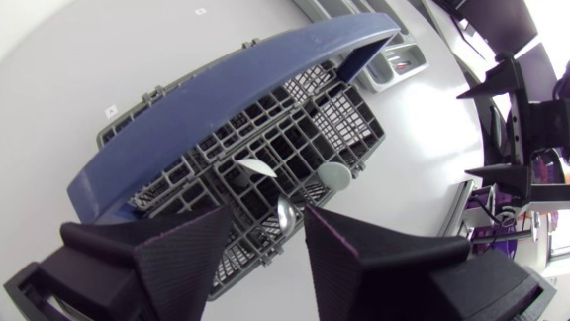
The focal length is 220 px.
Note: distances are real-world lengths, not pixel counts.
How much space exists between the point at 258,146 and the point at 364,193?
0.735ft

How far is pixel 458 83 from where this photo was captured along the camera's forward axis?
0.572m

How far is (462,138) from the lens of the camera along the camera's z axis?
484 mm

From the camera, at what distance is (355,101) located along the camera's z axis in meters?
0.206

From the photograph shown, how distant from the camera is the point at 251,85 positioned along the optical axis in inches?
2.60

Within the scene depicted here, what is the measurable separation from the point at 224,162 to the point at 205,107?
9.5cm

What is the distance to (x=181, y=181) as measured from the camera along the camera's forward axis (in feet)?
0.453

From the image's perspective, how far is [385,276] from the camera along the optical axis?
42mm

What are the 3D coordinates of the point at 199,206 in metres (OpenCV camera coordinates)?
(-0.058, 0.032, 0.142)

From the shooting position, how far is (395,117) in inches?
15.48

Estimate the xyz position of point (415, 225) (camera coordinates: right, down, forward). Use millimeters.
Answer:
(237, 120, 348)

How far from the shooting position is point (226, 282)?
0.132 meters

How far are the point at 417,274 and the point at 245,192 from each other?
0.126 meters

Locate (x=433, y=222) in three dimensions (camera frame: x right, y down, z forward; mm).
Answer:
(299, 127, 367)

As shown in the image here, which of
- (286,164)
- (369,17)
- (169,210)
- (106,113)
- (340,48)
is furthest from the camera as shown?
(106,113)

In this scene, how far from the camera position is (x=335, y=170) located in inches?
6.03

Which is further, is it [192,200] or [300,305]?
[300,305]

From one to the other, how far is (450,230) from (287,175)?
39.0cm

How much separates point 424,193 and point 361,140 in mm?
276

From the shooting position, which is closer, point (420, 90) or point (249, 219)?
point (249, 219)

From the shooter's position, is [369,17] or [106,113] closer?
[369,17]

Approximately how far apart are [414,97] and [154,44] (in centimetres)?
52.8

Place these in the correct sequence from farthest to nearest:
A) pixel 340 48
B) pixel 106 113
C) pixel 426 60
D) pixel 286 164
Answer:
pixel 426 60 → pixel 106 113 → pixel 286 164 → pixel 340 48
